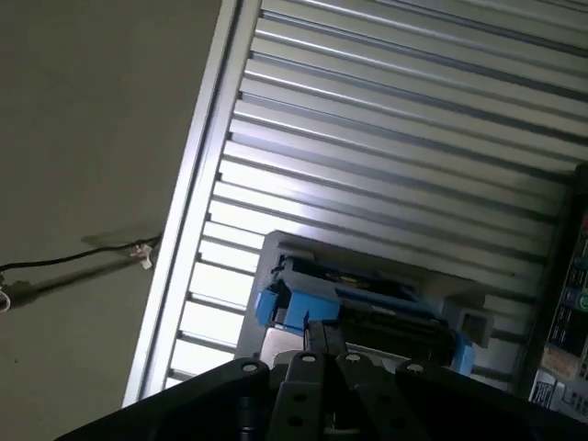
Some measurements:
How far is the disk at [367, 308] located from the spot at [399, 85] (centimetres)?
That's roughly 23.5 cm.
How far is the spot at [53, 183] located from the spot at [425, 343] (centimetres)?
That's roughly 125.8 cm.
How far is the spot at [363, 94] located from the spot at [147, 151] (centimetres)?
That's roughly 93.7 cm.
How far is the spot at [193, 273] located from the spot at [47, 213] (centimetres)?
That's roughly 103.2 cm.
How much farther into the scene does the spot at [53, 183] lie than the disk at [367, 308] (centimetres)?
By about 92.4 cm.
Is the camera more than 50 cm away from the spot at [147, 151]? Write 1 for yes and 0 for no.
1
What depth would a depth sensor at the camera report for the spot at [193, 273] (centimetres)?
Around 35.3 cm.
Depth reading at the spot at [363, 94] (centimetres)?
I'd say 34.4 cm.
